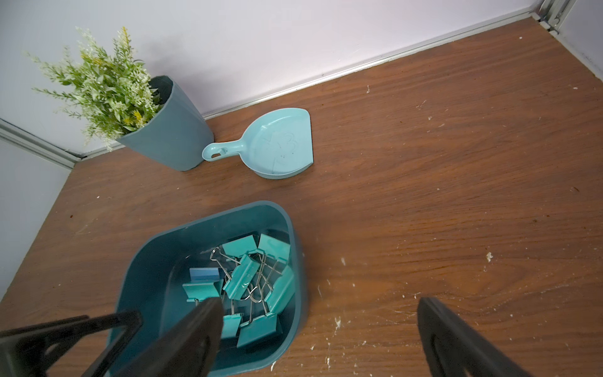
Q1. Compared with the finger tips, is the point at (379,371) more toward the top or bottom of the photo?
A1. bottom

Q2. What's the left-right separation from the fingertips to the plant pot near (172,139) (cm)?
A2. left 24.1

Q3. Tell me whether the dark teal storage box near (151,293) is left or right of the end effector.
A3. left

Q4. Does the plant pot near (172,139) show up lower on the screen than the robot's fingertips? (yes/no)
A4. no

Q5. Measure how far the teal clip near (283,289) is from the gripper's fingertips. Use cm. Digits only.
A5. 19.0

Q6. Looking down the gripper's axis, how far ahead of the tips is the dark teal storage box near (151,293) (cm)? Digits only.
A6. 14.9

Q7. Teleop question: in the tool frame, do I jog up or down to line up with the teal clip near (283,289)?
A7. down

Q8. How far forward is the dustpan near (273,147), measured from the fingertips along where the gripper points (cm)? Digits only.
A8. 33.4

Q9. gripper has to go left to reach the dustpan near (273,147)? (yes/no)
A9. yes

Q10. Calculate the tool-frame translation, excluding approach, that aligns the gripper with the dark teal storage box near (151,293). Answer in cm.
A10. left 23.1 and down 17.9

